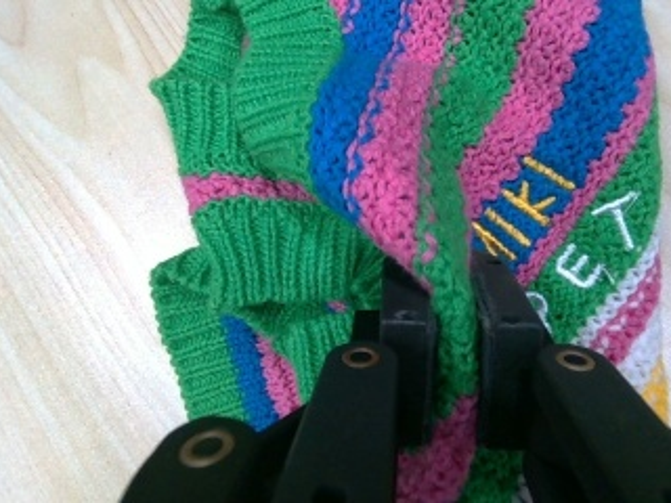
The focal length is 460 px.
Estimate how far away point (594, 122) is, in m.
0.097
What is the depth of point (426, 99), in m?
0.098
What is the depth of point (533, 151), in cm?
9.8
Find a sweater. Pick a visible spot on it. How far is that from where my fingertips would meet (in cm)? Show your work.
Where the fingertips would meet: pixel (431, 278), depth ≈ 11.2 cm
Sweater: pixel (453, 135), depth ≈ 9.9 cm
Ahead = object depth - fingertip depth = 9.9 - 11.2 = -1.3 cm
Right of the fingertips ≈ 0.4 cm
Down from the fingertips ≈ -3.2 cm
Distance = √(ahead² + right² + down²) = √((-1.3)² + 0.4² + (-3.2)²) = 3.5 cm
